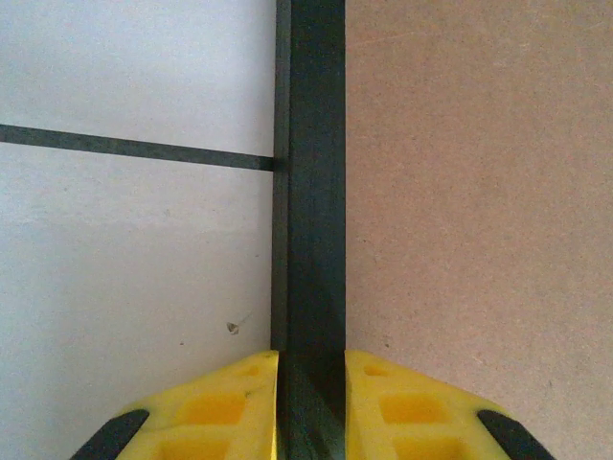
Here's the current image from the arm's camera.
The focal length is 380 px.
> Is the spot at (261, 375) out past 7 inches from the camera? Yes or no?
No.
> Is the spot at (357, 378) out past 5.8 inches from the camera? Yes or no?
No.
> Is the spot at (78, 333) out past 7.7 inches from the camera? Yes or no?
No.
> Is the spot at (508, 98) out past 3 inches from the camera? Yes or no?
Yes.
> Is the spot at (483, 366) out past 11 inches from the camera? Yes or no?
No.
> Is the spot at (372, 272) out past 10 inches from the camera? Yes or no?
No.
